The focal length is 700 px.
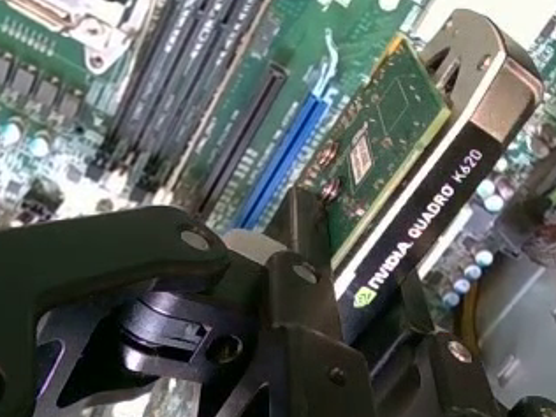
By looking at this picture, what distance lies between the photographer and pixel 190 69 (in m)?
0.30

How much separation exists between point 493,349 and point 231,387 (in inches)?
8.85

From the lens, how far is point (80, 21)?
0.961ft

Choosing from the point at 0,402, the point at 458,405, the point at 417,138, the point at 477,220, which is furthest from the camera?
the point at 477,220

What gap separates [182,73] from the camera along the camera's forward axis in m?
0.30

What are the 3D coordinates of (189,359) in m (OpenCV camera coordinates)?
(-0.014, 0.025, 0.112)

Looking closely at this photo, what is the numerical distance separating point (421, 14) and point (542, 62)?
58 millimetres

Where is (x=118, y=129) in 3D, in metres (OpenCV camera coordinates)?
(-0.069, -0.034, 0.311)

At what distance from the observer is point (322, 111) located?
0.30 meters

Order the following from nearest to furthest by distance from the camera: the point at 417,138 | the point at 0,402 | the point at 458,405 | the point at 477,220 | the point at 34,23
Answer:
the point at 0,402 → the point at 458,405 → the point at 417,138 → the point at 34,23 → the point at 477,220

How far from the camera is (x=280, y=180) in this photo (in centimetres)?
32.0

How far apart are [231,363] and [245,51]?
20.5cm

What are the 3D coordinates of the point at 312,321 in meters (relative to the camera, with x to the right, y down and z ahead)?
(0.005, 0.018, 0.109)

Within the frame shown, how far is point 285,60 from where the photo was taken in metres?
0.30

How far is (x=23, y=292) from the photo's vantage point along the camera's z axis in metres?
0.08

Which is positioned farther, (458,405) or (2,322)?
(458,405)

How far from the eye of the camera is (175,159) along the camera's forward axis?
1.039 feet

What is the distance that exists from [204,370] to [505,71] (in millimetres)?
73

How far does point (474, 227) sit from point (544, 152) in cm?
4.7

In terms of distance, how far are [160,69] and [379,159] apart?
0.18m

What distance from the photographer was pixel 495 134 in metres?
0.13

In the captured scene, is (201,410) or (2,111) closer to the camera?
(201,410)
